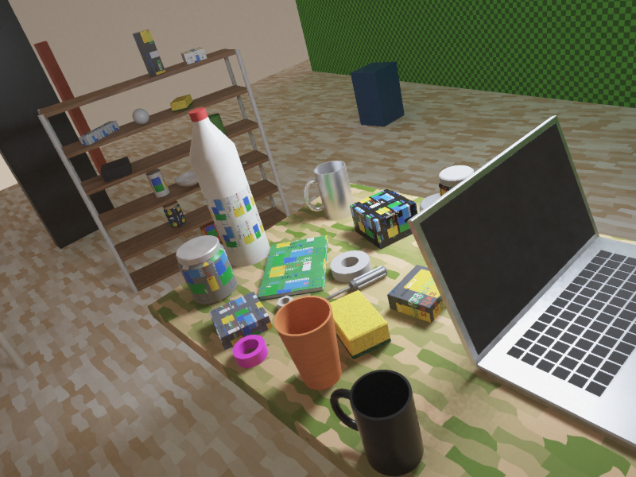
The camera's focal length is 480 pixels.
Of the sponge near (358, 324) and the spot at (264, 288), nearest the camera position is the sponge near (358, 324).
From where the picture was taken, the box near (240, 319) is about 77.3 centimetres away.
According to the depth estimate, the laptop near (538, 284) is 67.2 centimetres from the camera.
